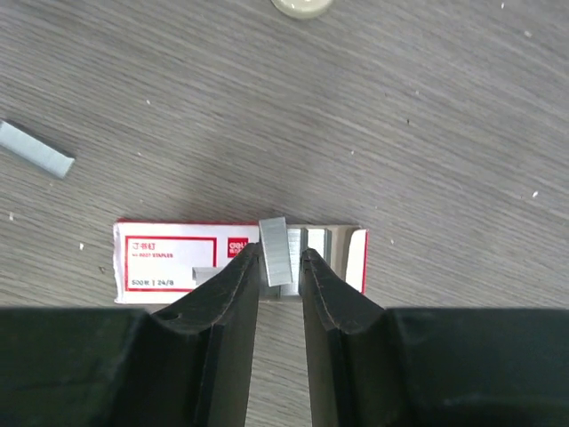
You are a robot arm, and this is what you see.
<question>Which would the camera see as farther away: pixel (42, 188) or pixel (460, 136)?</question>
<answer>pixel (460, 136)</answer>
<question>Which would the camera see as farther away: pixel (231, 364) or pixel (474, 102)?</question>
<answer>pixel (474, 102)</answer>
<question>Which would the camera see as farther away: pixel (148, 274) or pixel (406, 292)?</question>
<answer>pixel (406, 292)</answer>
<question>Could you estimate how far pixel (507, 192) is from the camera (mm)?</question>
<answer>198</answer>
